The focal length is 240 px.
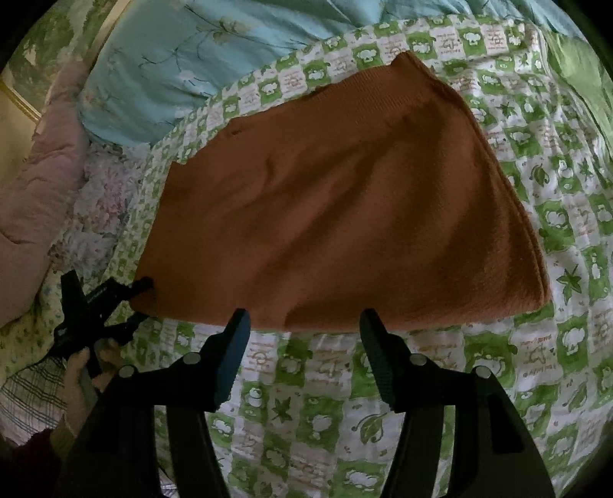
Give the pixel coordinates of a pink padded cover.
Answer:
(35,192)

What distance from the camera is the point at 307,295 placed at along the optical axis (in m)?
0.20

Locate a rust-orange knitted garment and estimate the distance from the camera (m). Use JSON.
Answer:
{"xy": [337, 199], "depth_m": 0.215}

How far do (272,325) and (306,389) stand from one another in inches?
2.69

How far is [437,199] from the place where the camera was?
162mm

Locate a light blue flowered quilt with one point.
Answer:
(199, 58)

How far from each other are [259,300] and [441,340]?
0.17 m

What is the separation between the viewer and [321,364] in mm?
183

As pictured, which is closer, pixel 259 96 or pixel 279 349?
pixel 279 349

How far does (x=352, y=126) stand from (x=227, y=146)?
191mm

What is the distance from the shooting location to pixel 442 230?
15.2 centimetres

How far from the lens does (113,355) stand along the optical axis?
0.621 feet

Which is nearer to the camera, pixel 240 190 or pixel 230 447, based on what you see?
pixel 230 447

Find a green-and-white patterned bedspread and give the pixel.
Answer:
[517, 364]

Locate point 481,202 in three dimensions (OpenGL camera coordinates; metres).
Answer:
(0.133, 0.039, -0.139)

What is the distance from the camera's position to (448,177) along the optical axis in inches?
6.31

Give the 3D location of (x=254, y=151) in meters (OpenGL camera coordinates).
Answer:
(-0.069, 0.140, -0.295)

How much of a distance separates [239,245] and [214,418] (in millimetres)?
209

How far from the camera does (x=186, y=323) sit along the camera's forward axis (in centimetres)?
28.1

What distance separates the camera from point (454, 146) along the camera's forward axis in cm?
16.3

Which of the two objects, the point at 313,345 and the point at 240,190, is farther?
the point at 240,190
